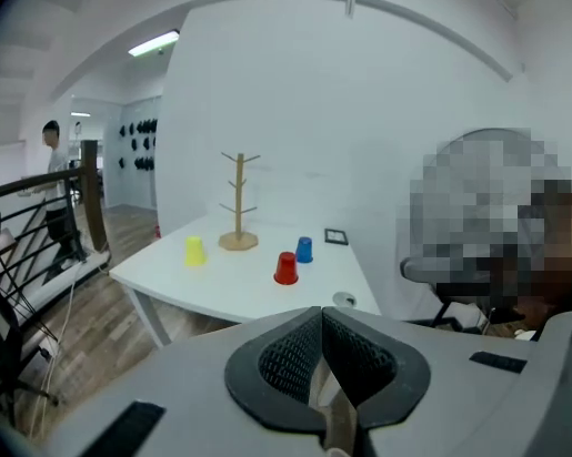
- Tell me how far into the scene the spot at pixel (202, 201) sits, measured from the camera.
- 0.954 metres
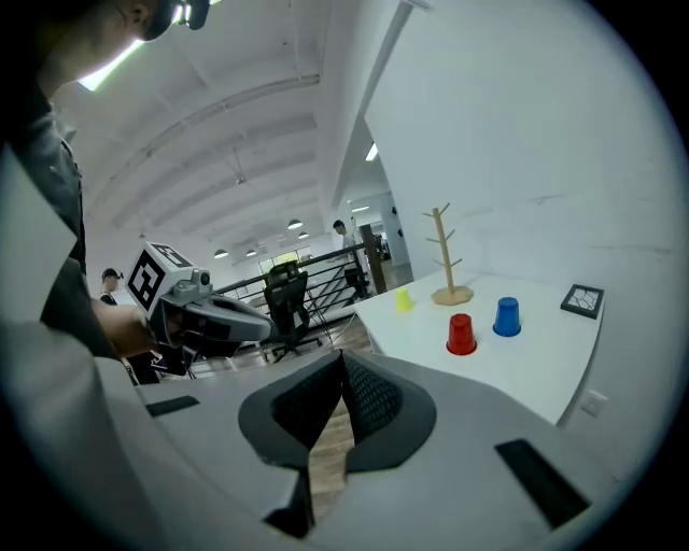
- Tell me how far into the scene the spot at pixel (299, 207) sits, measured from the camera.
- 4.902 metres
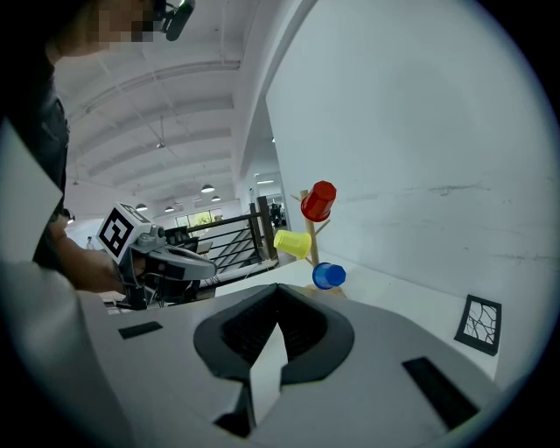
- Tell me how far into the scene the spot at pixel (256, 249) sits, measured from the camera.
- 2.505 metres
